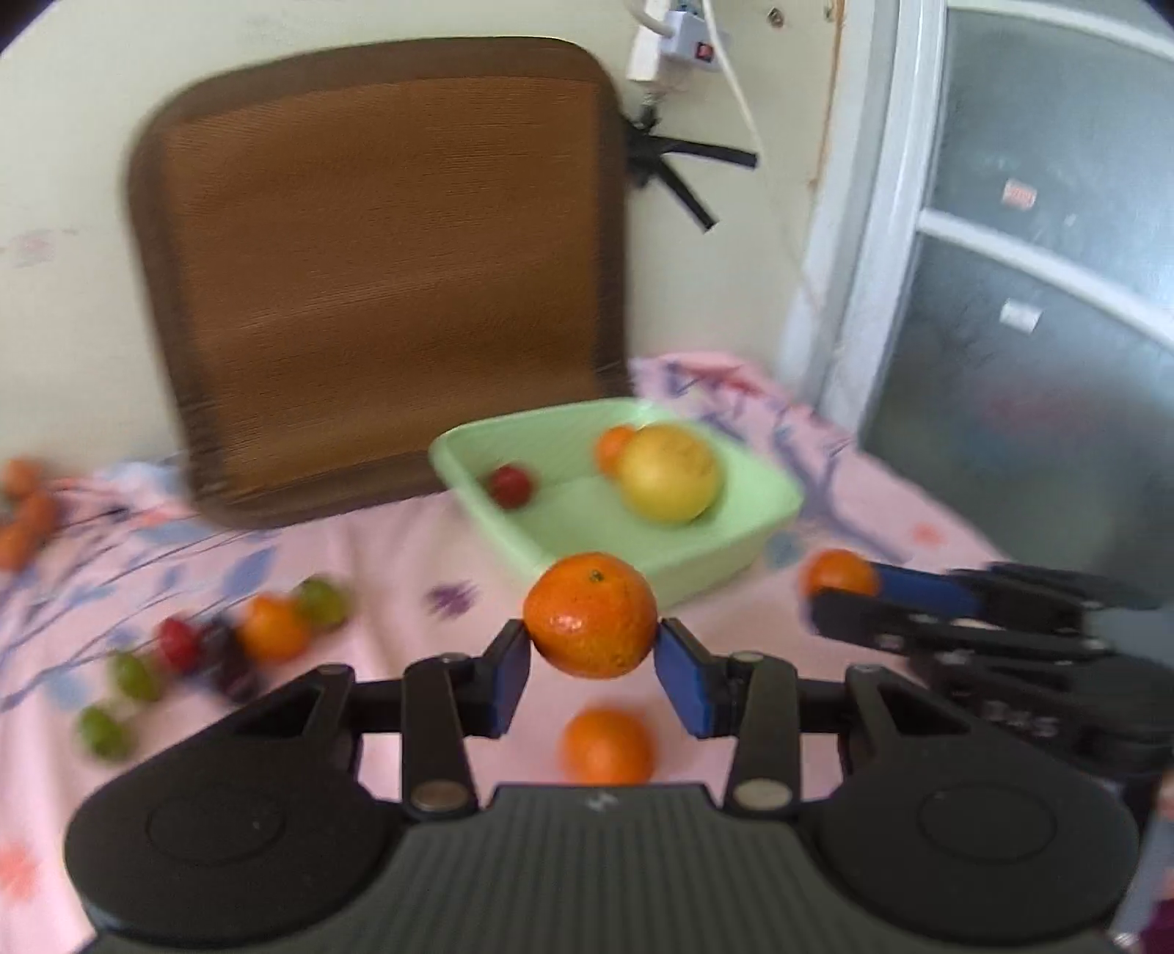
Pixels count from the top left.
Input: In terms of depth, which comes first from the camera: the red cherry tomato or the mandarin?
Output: the mandarin
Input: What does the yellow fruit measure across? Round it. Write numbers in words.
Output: seven centimetres
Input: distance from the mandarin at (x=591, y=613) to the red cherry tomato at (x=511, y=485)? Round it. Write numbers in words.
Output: twenty-one centimetres
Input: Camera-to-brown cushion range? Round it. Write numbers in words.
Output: thirty-five centimetres
